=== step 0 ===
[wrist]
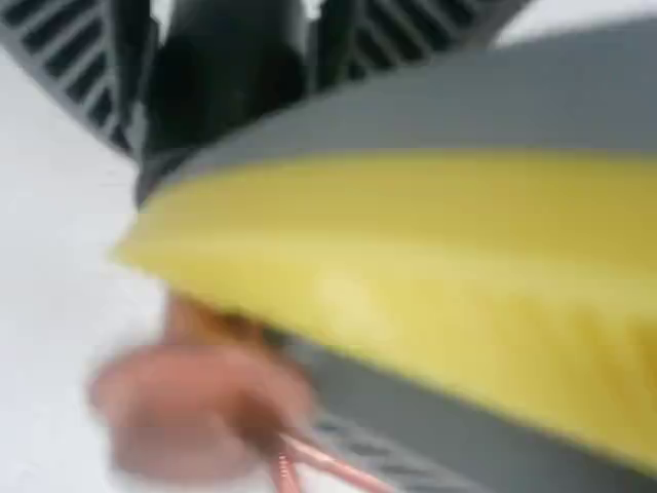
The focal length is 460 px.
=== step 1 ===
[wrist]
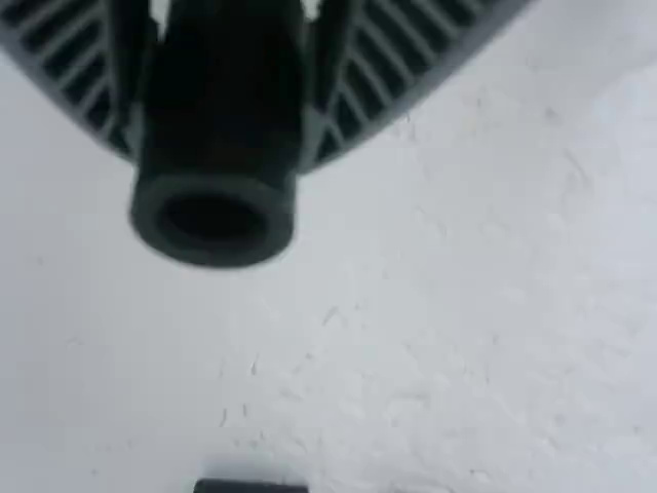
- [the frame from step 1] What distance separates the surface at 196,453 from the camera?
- 0.256 metres
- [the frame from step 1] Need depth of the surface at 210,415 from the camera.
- 0.260 metres
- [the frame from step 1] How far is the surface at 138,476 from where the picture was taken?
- 0.255 metres
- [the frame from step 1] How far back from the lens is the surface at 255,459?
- 0.254 metres
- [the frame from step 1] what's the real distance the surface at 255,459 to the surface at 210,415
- 0.034 metres
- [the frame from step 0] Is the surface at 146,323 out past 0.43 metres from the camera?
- No
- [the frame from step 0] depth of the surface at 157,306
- 0.247 metres
